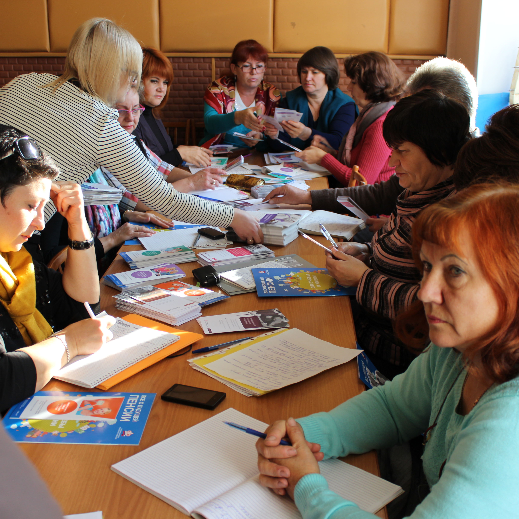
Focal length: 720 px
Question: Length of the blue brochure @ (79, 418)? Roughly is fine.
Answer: About 23 cm.

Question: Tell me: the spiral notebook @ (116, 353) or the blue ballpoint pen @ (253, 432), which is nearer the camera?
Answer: The blue ballpoint pen is closer.

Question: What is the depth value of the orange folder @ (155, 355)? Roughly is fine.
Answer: Somewhere near 125 cm.

